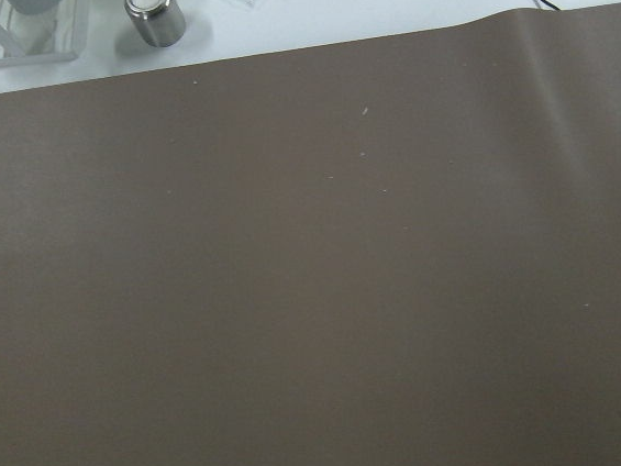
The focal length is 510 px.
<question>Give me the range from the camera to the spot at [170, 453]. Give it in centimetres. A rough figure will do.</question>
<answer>40 centimetres</answer>
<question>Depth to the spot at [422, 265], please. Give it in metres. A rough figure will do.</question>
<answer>0.42 metres</answer>
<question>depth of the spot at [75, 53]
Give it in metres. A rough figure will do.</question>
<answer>0.63 metres</answer>
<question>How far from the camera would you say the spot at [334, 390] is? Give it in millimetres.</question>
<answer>402 millimetres</answer>
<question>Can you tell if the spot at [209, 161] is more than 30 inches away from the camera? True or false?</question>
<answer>false</answer>
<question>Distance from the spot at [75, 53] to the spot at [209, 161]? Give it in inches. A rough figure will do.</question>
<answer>12 inches</answer>
